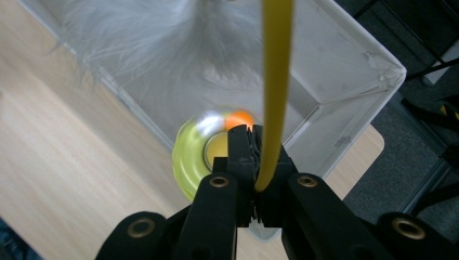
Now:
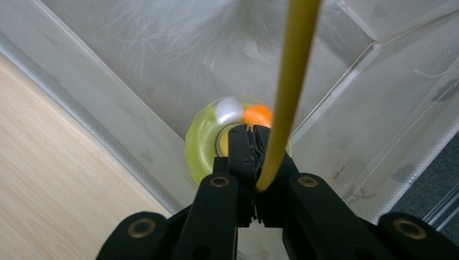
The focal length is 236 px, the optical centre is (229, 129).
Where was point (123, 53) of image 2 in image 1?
[153, 102]
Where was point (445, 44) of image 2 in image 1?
[346, 116]
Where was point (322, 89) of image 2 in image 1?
[287, 133]
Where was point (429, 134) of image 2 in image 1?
[330, 161]
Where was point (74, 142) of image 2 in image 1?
[110, 164]
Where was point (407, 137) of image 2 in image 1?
[324, 163]
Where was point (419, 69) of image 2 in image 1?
[335, 127]
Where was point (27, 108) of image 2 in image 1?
[77, 138]
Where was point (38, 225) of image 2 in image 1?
[76, 228]
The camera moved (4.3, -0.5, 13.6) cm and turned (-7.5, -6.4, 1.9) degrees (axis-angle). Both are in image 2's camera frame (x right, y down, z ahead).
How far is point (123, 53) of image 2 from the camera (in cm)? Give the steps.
Match in image 1: (153, 102)
Lens distortion: small
Without the rotation = (153, 102) rotated by (7.5, 6.4, -1.9) degrees = (178, 73)
Disparity in x = 178 − 123 = 55 px
Pixels from centre = 178 − 229 = -51 px
Depth = (focal length × move right − pixels from centre × move ahead) / disparity = (236 × 4.3 − (-51) × 13.6) / 55 = (1014.8 − (-693.6)) / 55 = 1708.4 / 55 = 31.1 cm
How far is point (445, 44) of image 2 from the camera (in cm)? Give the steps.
Match in image 1: (346, 116)
Lens distortion: small
Without the rotation = (346, 116) rotated by (7.5, 6.4, -1.9) degrees = (382, 78)
Disparity in x = 382 − 445 = -63 px
Pixels from centre = 382 − 229 = 153 px
Depth = (focal length × move right − pixels from centre × move ahead) / disparity = (236 × 4.3 − 153 × 13.6) / (-63) = (1014.8 − 2080.8) / (-63) = -1066 / (-63) = 16.9 cm
